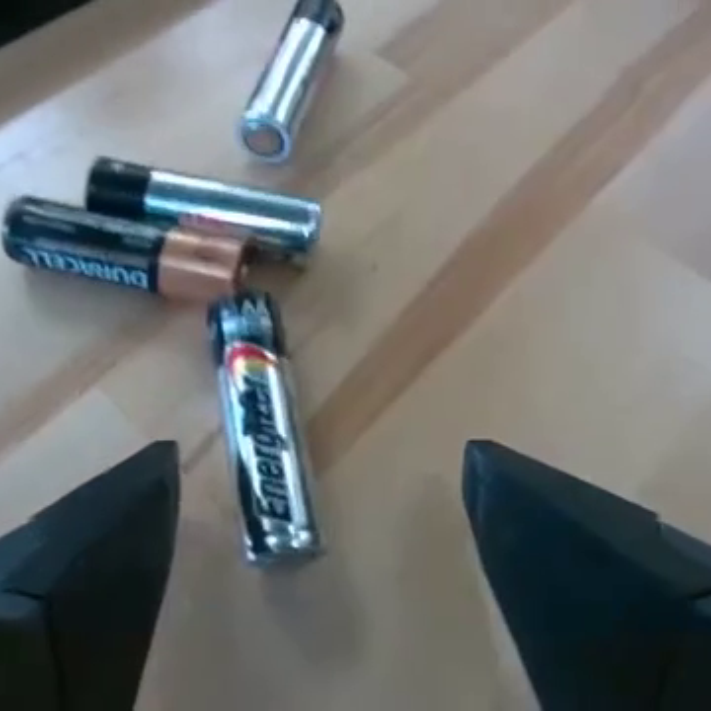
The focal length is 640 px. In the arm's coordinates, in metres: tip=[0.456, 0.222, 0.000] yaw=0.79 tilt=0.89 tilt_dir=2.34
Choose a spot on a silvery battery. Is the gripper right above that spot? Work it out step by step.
Silvery battery: at (279, 101)
Where the gripper would land: (329, 481)
Offset right in the picture: about -0.008 m
Offset up in the picture: about 0.083 m
Picture right, in the arm's axes = (cos(yaw), sin(yaw)) = (cos(0.79), sin(0.79)) = (0.704, 0.710)
Picture up, in the arm's axes = (-sin(yaw), cos(yaw)) = (-0.710, 0.704)
Move = offset right * picture right + offset up * picture up = -0.008 * (0.704, 0.710) + 0.083 * (-0.710, 0.704) = (-0.065, 0.053) m
Goal = tip + move = (0.456, 0.222) + (-0.065, 0.053) = (0.391, 0.275) m
Length of the move = sqrt((-0.065)^2 + 0.053^2) = 0.084 m
Lined up (within 0.02 m)? 0.084 >= 0.02, so no
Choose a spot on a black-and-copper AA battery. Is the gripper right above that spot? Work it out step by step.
Black-and-copper AA battery: at (178, 263)
Where the gripper would land: (329, 481)
Offset right in the picture: about -0.028 m
Offset up in the picture: about 0.038 m
Picture right, in the arm's axes = (cos(yaw), sin(yaw)) = (cos(0.79), sin(0.79)) = (0.704, 0.710)
Picture up, in the arm's axes = (-sin(yaw), cos(yaw)) = (-0.710, 0.704)
Move = offset right * picture right + offset up * picture up = -0.028 * (0.704, 0.710) + 0.038 * (-0.710, 0.704) = (-0.047, 0.007) m
Goal = tip + move = (0.456, 0.222) + (-0.047, 0.007) = (0.409, 0.229) m
Length of the move = sqrt((-0.047)^2 + 0.007^2) = 0.048 m
Lined up (within 0.02 m)? 0.048 >= 0.02, so no
